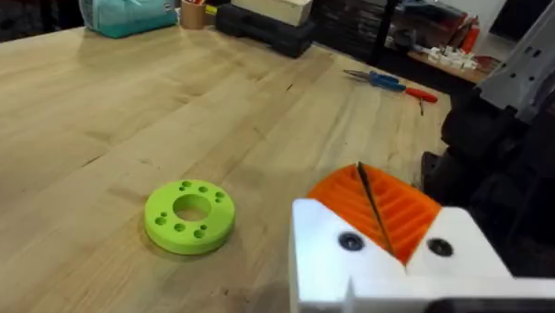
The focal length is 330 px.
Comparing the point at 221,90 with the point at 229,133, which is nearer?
the point at 229,133

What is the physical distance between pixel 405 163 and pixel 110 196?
1.553ft

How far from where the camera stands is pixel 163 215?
1.157 ft

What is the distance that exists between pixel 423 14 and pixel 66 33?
1557 mm

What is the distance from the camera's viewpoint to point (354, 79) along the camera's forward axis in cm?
87.1

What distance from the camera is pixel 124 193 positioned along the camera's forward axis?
38.7cm

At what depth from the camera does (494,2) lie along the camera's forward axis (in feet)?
5.803

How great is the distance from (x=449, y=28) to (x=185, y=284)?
5.790 feet

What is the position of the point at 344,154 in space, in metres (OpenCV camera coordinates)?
(0.114, -0.004, 0.570)

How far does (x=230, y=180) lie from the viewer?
1.469ft

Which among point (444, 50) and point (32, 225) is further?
point (444, 50)

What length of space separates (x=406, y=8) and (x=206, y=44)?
1238mm

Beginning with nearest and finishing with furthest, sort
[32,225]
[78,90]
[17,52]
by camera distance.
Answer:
[32,225] < [78,90] < [17,52]

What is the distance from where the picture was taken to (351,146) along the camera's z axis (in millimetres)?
596

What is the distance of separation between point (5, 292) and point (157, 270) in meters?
0.118

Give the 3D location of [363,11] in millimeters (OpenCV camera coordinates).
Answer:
(405, -682, 1578)

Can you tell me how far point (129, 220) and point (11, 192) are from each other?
4.90 inches

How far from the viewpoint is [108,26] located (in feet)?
2.318

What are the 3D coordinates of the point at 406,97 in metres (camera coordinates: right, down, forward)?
(0.333, -0.153, 0.862)

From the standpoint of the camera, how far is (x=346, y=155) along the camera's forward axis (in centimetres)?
57.0

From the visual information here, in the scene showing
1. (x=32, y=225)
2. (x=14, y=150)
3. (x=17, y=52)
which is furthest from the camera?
(x=17, y=52)

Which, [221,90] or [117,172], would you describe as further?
[221,90]

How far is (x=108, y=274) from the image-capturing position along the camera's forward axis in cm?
30.8
